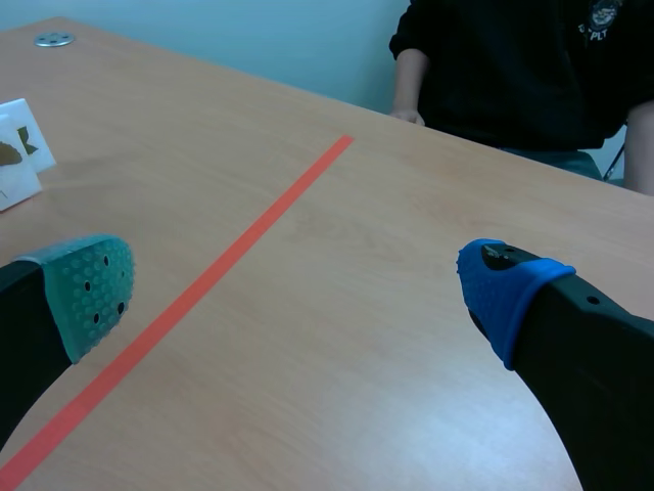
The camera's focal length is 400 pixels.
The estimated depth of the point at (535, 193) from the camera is 21.2 inches.
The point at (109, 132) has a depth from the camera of 23.2 inches.
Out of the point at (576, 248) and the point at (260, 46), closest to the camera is the point at (576, 248).
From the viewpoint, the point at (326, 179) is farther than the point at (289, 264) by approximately 4.1 inches.
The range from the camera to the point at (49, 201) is 18.9 inches.
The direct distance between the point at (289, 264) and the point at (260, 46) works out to 32.1 inches.
